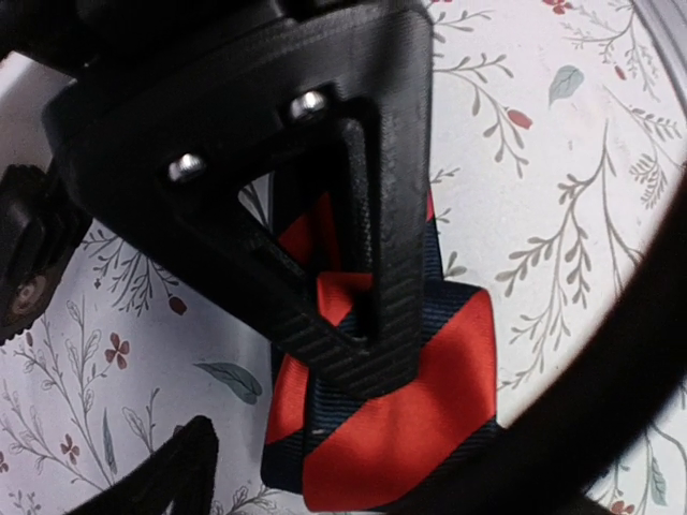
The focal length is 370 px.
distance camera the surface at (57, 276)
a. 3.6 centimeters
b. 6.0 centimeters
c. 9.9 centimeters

c.

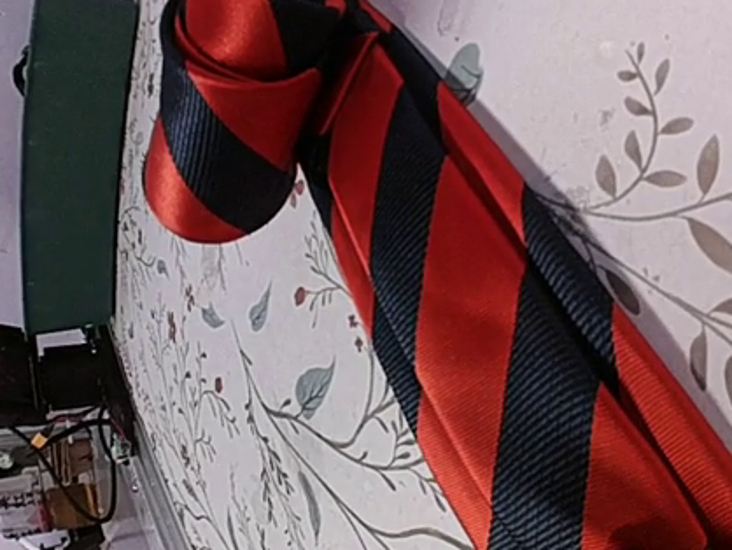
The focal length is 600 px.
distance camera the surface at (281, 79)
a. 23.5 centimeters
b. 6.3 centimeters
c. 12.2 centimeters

c.

